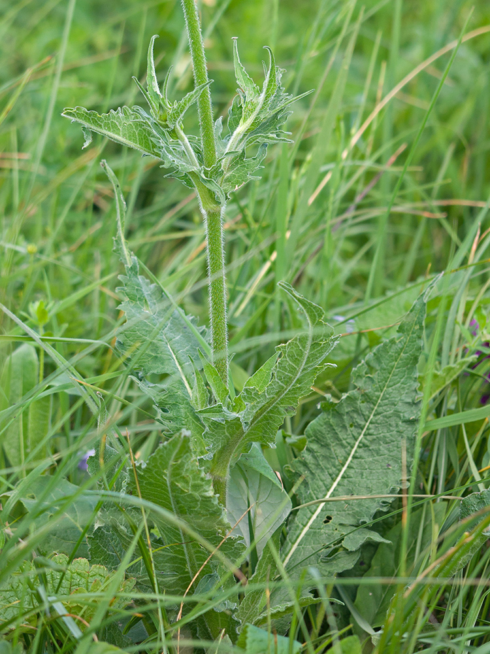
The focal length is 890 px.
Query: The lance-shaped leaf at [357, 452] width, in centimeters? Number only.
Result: 4.0
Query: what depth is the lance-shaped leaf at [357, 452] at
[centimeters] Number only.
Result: 34.4
